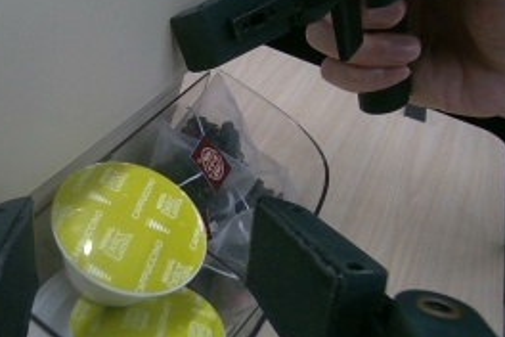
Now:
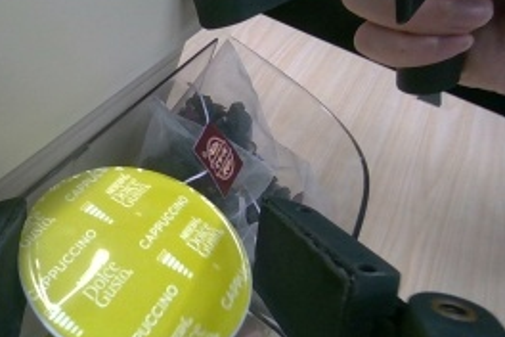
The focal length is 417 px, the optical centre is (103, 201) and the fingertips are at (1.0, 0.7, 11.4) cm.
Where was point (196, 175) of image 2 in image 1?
[192, 177]
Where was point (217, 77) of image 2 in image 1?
[210, 102]
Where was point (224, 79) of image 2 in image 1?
[216, 103]
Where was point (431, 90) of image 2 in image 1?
[387, 110]
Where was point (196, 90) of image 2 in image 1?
[194, 113]
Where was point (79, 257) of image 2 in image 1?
[96, 230]
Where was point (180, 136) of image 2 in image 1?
[181, 148]
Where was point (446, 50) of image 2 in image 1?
[390, 78]
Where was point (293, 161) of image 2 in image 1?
[274, 167]
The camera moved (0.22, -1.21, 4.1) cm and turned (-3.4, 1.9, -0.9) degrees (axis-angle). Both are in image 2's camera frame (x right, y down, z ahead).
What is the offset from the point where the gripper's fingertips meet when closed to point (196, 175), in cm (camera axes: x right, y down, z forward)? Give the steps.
Match in image 1: (192, 177)
Lens distortion: small
Corrected for the turn = (192, 177) rotated by (3.4, -1.9, 0.9) degrees = (179, 154)
Shift in y = 154 - 175 = -21 px
Pixels from centre = 154 - 201 = -47 px
Depth = (focal length * move down - pixels from centre * move ahead) / shift = (417 * (-1.21) - (-47) * 4.1) / (-21) = (-504.57 - (-192.7)) / (-21) = -311.87 / (-21) = 14.9 cm
Right of the camera = (x - centre x) * depth / focal length = (196 - 103) * 14.9 / 417 = 3.3 cm
Down from the camera = (y - centre y) * depth / focal length = (175 - 201) * 14.9 / 417 = -0.9 cm
From the fingertips = (right, down, depth) - fingertips = (3.3, -0.9, 14.9) - (1.0, 0.7, 11.4) = (2.3, -1.6, 3.5) cm
Would the fingertips close on that exact spot? no
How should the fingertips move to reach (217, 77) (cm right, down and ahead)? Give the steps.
Match in image 1: (210, 102)
Lens distortion: small
Corrected for the turn = (210, 102) rotated by (3.4, -1.9, 0.9) degrees = (199, 78)
Shift in x = 199 - 217 = -18 px
Pixels from centre = 199 - 103 = 96 px
Depth = (focal length * move right - pixels from centre * move ahead) / shift = (417 * 0.22 - 96 * 4.1) / (-18) = (91.74 - 393.6) / (-18) = -301.86 / (-18) = 16.8 cm
Right of the camera = (x - centre x) * depth / focal length = (217 - 103) * 16.8 / 417 = 4.6 cm
Down from the camera = (y - centre y) * depth / focal length = (77 - 201) * 16.8 / 417 = -5.0 cm
From the fingertips = (right, down, depth) - fingertips = (4.6, -5.0, 16.8) - (1.0, 0.7, 11.4) = (3.6, -5.7, 5.4) cm
Would the fingertips close on that exact spot? no
